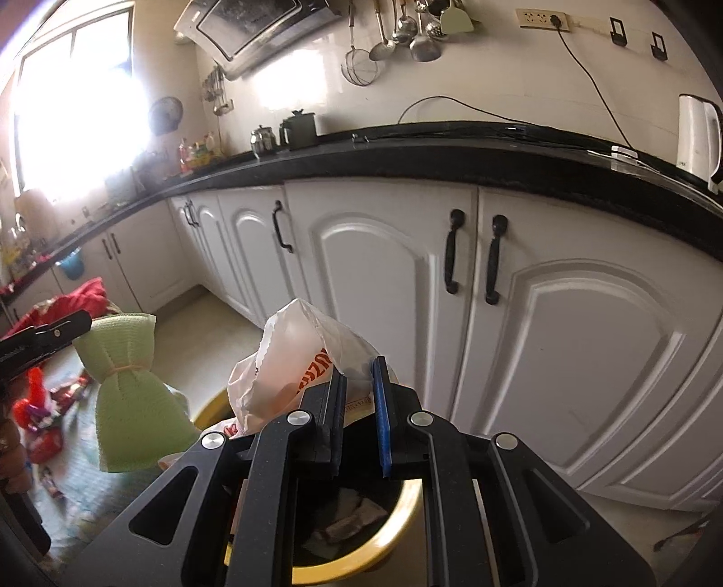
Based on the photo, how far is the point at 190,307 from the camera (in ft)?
4.960

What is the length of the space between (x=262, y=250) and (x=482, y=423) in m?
0.706

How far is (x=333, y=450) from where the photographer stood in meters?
0.069

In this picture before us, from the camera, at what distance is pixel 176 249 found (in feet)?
4.549

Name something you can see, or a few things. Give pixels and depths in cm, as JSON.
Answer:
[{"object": "bin", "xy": [402, 510], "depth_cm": 18.0}, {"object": "crumpled white plastic bag", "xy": [289, 366], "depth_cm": 12.4}]

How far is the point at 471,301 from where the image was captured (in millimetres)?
390

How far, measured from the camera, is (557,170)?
0.207 metres

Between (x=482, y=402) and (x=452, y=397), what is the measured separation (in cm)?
7.2

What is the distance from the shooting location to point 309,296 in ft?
2.258

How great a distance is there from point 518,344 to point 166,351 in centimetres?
153.0

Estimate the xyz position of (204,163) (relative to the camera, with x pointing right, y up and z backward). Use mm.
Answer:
(-1036, 892, -1497)

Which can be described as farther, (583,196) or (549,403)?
(549,403)

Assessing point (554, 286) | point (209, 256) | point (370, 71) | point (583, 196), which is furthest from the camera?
point (209, 256)

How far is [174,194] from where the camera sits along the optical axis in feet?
3.540

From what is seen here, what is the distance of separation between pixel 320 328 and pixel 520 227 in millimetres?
281

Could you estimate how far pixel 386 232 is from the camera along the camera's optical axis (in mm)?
427

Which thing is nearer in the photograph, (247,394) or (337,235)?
(247,394)

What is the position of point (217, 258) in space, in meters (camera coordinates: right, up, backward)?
(-0.609, 0.162, -1.076)
